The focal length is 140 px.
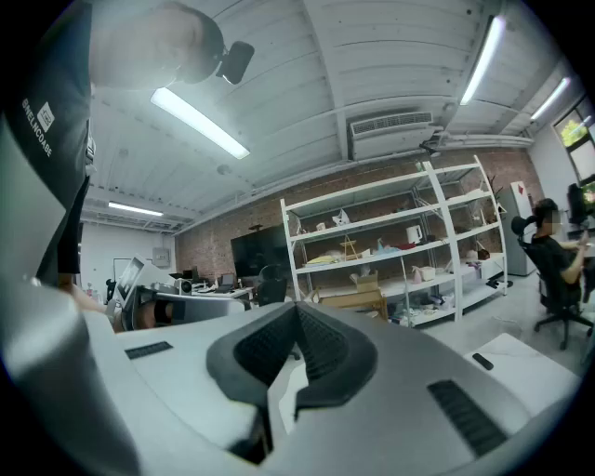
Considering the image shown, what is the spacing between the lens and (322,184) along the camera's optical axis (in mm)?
2451

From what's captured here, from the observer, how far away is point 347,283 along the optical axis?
2.109m

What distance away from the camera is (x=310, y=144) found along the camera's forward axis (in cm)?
207.6

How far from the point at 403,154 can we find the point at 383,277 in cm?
202.7

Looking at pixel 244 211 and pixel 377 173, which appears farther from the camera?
pixel 244 211

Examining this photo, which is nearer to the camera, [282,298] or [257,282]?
[282,298]

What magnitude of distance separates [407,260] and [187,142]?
146.38 inches

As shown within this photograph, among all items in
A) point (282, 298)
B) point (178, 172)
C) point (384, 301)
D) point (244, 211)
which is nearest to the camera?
point (384, 301)

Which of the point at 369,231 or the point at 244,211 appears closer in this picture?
the point at 369,231

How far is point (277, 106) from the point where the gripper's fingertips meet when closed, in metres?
2.065

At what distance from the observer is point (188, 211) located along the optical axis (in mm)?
3557

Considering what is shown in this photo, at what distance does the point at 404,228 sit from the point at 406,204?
1.245ft

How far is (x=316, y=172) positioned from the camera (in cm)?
236.5

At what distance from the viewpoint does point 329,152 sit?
2290 millimetres

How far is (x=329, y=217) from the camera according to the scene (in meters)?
2.305

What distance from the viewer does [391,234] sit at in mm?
1916

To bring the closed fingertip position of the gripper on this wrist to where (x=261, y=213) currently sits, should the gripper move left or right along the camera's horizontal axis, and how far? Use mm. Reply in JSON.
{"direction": "left", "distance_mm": 737}

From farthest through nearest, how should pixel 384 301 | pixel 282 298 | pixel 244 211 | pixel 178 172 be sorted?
pixel 244 211 > pixel 178 172 > pixel 282 298 > pixel 384 301

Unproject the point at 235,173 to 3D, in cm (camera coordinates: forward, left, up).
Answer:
(250.4, 120.7, 122.8)

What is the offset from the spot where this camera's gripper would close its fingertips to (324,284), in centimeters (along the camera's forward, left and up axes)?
(212.2, -46.6, -76.0)

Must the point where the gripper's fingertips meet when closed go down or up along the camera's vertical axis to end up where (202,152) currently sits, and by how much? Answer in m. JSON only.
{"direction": "up", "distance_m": 1.375}

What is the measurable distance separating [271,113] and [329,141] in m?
1.049

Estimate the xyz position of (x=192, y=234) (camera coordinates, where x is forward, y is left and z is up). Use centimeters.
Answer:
(386.1, 329.9, 3.3)

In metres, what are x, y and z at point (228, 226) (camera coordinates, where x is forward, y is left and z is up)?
(3.236, 1.685, 0.231)

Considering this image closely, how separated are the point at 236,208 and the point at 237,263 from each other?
1405 millimetres

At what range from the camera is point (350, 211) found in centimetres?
218.4

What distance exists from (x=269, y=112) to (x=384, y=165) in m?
2.003
